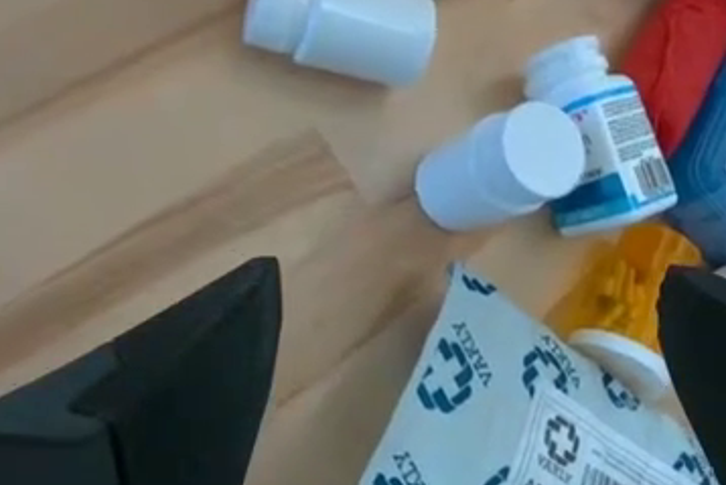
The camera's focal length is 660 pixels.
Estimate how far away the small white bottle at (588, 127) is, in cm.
30.6
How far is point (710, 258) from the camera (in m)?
0.37
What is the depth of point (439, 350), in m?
0.24
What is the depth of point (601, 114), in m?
0.29
